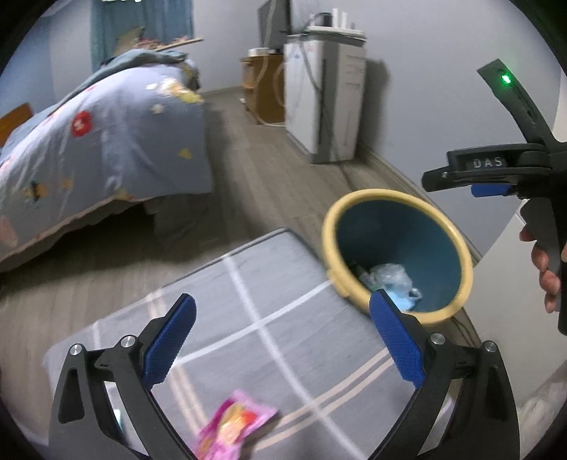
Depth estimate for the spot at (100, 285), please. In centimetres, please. 50.7 centimetres
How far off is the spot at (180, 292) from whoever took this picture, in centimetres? 27.2 centimetres
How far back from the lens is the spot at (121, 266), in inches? 22.3 inches
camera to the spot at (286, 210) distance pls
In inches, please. 29.2 inches
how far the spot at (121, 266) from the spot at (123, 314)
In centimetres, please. 44.6 centimetres
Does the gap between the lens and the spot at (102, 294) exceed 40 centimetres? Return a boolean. true
